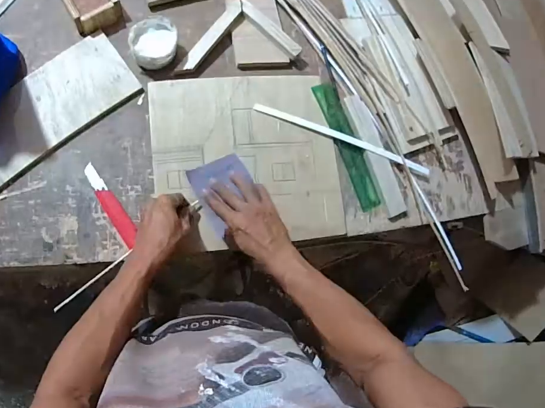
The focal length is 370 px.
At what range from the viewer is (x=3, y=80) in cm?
51.1

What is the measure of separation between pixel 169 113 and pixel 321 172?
29.3cm

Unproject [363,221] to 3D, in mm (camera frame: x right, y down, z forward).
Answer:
(177, 33, 698)

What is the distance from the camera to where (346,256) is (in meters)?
1.545

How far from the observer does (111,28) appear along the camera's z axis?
1.995 ft

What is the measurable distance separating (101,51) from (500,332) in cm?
176.6

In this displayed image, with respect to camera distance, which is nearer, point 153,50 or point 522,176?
point 153,50

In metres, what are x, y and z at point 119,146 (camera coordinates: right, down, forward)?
(-0.263, -0.102, 0.597)

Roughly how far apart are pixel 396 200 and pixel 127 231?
0.504m

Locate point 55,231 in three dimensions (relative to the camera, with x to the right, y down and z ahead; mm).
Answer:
(-366, 49, 549)

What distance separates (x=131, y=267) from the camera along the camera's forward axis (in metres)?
0.449

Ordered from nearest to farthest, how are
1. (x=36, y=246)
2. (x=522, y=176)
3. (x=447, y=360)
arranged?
(x=36, y=246), (x=522, y=176), (x=447, y=360)

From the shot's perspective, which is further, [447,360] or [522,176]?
[447,360]

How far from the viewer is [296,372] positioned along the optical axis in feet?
1.059

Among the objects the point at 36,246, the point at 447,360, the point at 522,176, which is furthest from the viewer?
the point at 447,360

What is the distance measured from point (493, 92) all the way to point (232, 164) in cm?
61.1

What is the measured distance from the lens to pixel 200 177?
60.7 cm

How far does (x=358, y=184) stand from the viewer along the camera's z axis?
2.288 feet

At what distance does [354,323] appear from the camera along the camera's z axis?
0.442 m

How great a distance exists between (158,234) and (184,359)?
0.645ft

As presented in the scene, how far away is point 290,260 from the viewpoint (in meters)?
0.528

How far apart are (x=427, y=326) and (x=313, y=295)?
135.3 centimetres
